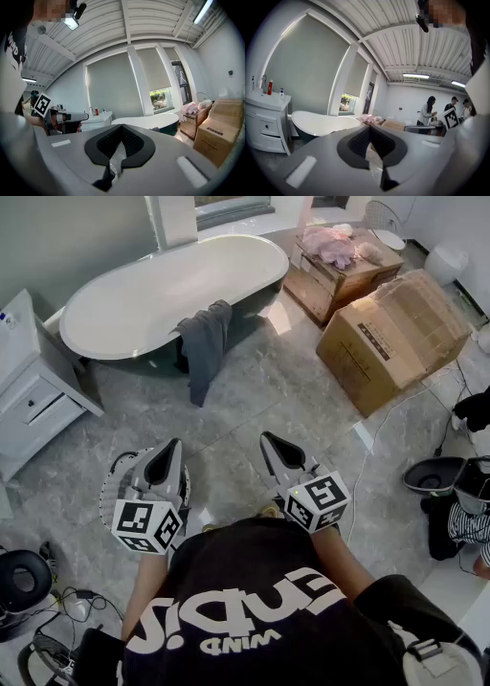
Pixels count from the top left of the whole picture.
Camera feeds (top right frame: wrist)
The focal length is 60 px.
the bathtub at <322, 122> depth: 3.0 feet
the spot at <367, 57> depth value: 6.0 feet
the spot at <330, 106> z-depth: 3.8 feet
depth to the spot at <376, 49>: 5.6 feet
the spot at <385, 57> z distance from camera: 6.7 feet
the spot at <377, 67> distance from viewpoint: 7.9 feet
